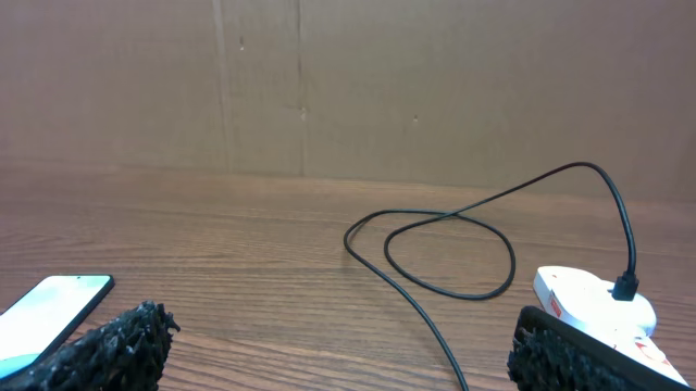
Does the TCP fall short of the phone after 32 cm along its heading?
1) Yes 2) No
2
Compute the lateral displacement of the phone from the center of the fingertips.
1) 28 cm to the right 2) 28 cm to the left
2
